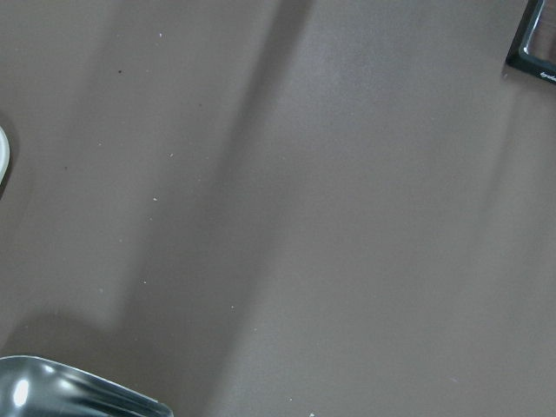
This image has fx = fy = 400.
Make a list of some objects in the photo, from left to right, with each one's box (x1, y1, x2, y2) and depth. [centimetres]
1. shiny dark metal object: [0, 356, 173, 417], 27.5 cm
2. white round object: [0, 128, 10, 182], 30.9 cm
3. black plastic frame: [506, 0, 556, 84], 30.6 cm
4. shiny dark metal object: [506, 0, 556, 83], 30.6 cm

